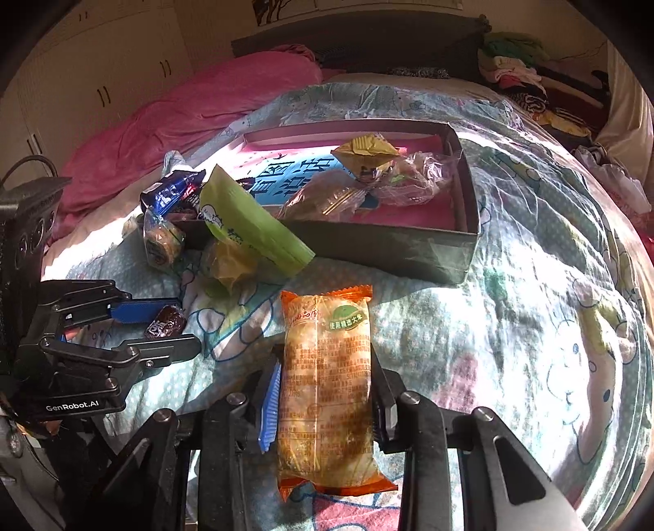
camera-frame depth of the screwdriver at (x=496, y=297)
I can't spot any screwdriver.
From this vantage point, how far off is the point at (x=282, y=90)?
Relative to the camera, the point at (x=282, y=90) sits at a depth of 68.7 cm.
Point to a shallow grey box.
(x=388, y=244)
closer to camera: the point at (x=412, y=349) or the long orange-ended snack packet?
Between the point at (x=412, y=349) and the long orange-ended snack packet, the lens is nearest to the long orange-ended snack packet.
